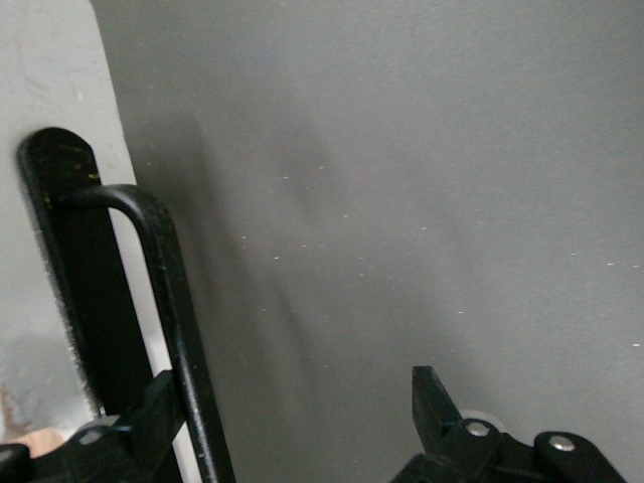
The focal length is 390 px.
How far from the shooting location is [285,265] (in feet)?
0.958

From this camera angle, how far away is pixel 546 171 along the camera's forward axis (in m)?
0.246

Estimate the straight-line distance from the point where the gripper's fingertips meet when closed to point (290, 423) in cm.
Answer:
18.1

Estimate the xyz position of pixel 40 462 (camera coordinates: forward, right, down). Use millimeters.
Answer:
(103, -75, 57)

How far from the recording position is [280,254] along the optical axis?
0.954ft

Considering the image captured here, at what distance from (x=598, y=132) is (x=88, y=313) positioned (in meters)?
0.290

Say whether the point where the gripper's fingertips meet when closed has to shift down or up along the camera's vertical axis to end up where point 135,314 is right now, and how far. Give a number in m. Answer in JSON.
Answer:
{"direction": "up", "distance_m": 0.031}

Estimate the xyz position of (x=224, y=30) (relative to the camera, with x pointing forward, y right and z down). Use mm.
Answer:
(261, -68, -145)

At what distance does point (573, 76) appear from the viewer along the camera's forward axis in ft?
0.759

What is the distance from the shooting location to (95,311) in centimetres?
15.8

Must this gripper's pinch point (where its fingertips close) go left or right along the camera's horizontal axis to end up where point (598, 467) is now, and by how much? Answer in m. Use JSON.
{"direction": "right", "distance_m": 0.073}

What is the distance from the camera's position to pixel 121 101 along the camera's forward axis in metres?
0.285

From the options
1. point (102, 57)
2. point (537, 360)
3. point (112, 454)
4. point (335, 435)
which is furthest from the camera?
point (335, 435)

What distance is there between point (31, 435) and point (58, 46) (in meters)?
0.147

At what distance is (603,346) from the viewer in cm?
26.4

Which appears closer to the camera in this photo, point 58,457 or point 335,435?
point 58,457

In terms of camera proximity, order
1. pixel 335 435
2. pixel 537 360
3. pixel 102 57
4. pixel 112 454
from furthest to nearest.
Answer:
pixel 335 435 → pixel 537 360 → pixel 102 57 → pixel 112 454

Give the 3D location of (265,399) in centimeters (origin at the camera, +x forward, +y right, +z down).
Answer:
(32.2, -5.0, 12.8)

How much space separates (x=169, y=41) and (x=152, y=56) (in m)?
0.017

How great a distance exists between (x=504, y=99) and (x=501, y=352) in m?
0.173

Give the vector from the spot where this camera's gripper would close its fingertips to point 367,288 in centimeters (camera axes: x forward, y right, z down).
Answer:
(12.1, 4.1, -3.1)

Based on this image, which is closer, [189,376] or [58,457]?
[58,457]

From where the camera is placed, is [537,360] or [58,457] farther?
[537,360]

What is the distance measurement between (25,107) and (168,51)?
154 mm

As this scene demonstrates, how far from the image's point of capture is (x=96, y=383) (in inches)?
6.10

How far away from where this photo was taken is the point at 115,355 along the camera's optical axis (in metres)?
0.163

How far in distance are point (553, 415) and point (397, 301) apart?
0.141 metres
